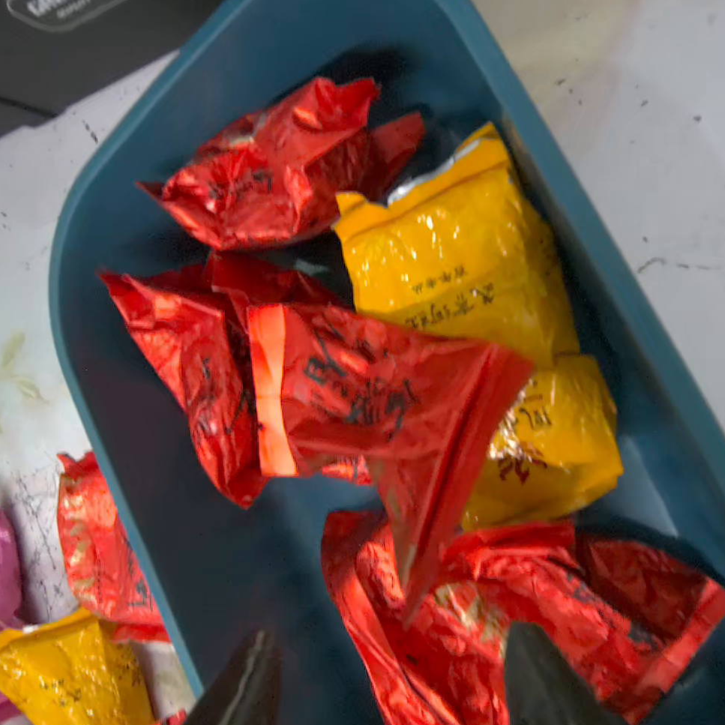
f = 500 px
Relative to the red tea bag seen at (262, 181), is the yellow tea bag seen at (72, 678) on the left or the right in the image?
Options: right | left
left
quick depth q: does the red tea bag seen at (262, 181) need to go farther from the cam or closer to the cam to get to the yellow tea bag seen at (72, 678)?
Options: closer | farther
farther
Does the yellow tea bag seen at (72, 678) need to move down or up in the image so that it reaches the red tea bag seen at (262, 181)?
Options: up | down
up
